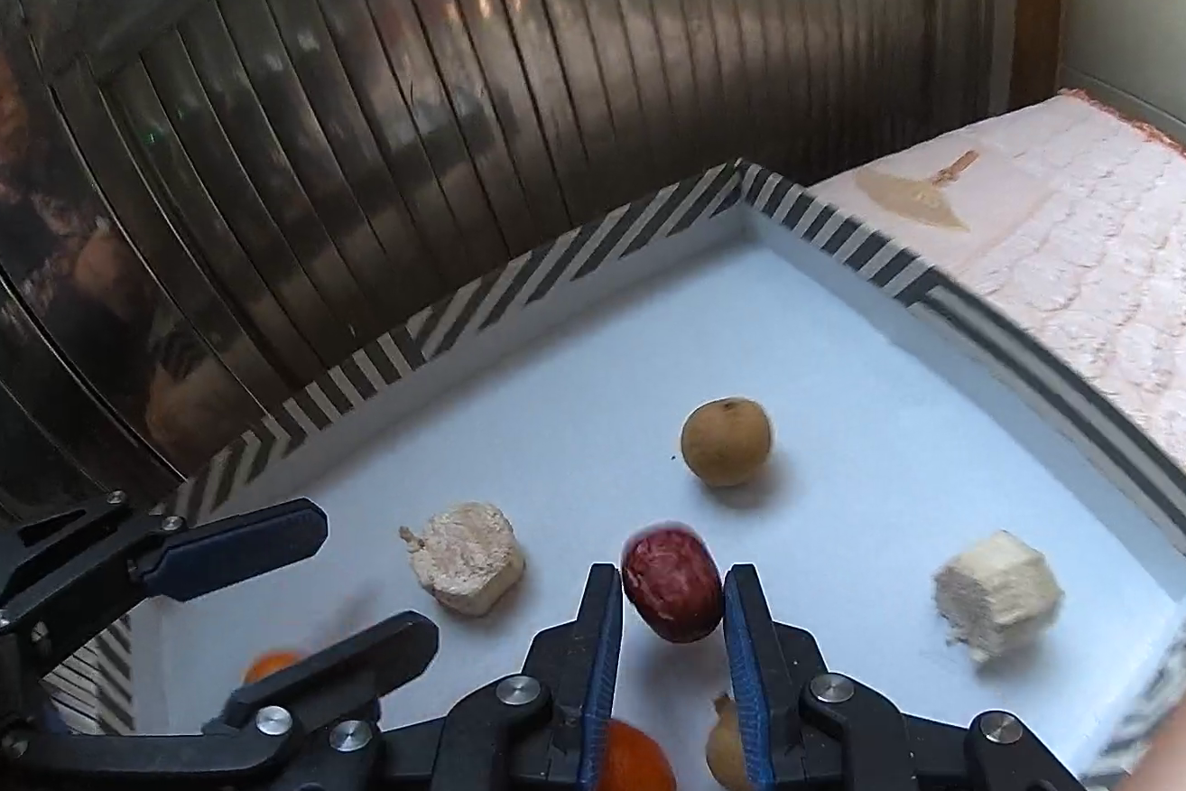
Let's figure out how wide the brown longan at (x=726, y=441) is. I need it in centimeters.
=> Probably around 2.5 centimeters.
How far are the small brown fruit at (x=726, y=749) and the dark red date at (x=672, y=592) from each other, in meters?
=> Approximately 0.035 meters.
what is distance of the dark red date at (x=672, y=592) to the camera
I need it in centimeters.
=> The camera is 11.4 centimeters from the dark red date at (x=672, y=592).
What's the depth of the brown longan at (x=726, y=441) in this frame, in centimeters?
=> Approximately 14.2 centimeters.
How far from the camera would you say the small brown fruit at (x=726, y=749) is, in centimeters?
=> 9.8 centimeters or so.
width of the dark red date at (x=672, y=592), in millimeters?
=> Best guess: 20 millimeters.
